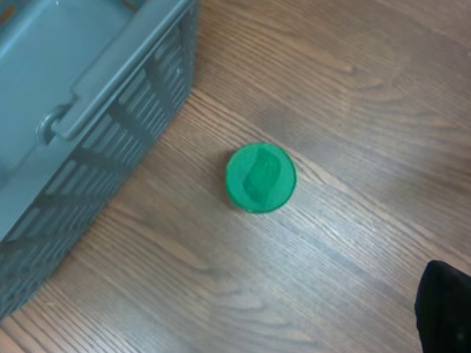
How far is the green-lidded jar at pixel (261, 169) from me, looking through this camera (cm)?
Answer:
34.9 cm
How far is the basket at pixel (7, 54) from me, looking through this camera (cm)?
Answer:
44.5 cm
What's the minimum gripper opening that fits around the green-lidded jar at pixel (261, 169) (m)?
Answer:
0.064 m
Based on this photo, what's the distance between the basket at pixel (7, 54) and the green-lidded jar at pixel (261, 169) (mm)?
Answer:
328 mm
